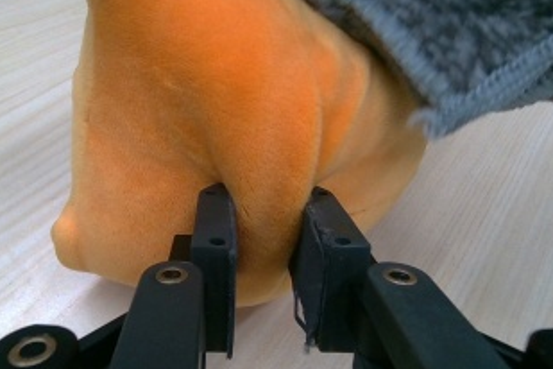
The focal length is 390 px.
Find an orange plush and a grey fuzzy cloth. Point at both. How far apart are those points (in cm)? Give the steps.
Orange plush: pixel (233, 94), depth: about 7.9 cm
Grey fuzzy cloth: pixel (496, 45), depth: about 8.9 cm
Offset across the image: about 6.3 cm
Depth offset = 8.9 - 7.9 = 1.0 cm
Distance = sqrt(offset across the image^2 + depth offset^2) = sqrt(6.3^2 + 1.0^2) = 6.4 cm
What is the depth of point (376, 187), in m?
0.114
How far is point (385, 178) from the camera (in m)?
0.112
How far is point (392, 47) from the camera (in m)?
0.096
